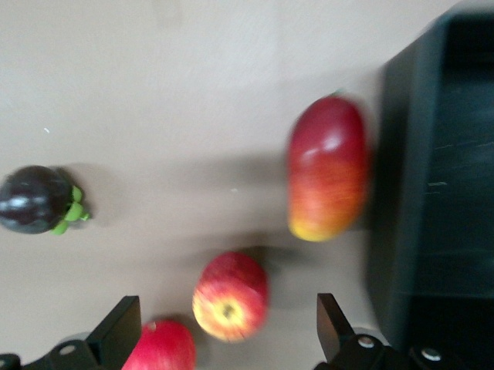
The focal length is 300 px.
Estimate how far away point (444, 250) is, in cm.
28.1
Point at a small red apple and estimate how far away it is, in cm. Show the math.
Pixel: (230, 296)
Opposite edges: (230, 251), (230, 341)
Apparent size = 341 - 251 = 90 px
Physical size ~ 7.7 cm
Depth = focal length * physical size / apparent size = 300 * 7.7 / 90 = 25.7 cm
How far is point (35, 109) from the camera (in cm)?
28.2
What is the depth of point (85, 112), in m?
0.279
